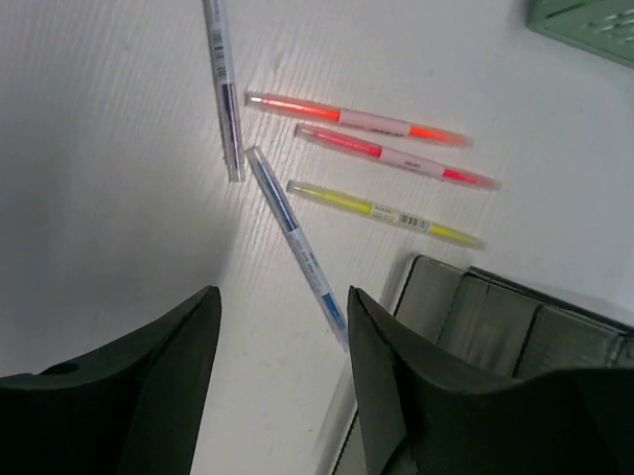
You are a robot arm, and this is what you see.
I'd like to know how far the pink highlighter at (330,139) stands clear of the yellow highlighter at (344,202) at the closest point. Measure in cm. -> 2 cm
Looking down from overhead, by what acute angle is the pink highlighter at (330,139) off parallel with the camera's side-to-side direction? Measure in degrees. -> 14°
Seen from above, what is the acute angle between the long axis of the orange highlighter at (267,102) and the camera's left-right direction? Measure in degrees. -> 9°
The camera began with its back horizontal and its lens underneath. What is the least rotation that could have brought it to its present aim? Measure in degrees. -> 23°
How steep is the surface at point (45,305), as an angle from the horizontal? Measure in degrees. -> 0°
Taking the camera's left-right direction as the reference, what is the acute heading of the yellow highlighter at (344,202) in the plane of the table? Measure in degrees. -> 18°
